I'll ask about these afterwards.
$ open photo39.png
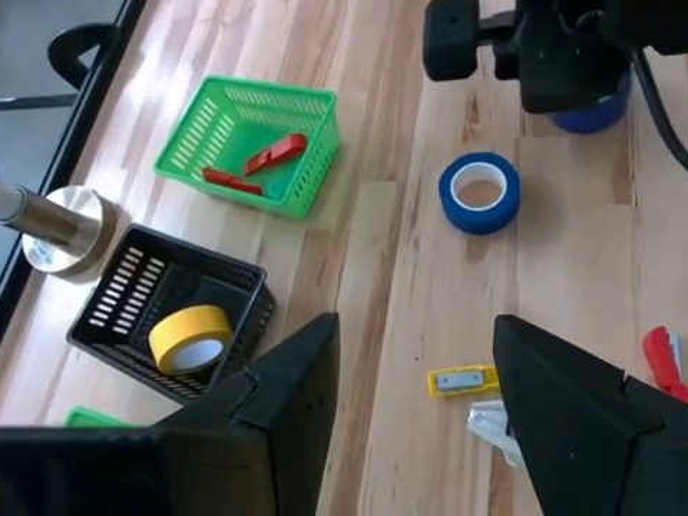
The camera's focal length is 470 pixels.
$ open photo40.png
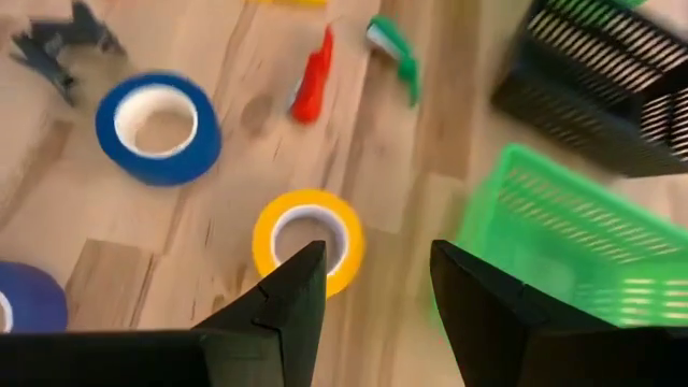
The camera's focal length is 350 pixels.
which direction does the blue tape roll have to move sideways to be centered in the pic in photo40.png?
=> right
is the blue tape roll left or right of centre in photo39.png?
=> right
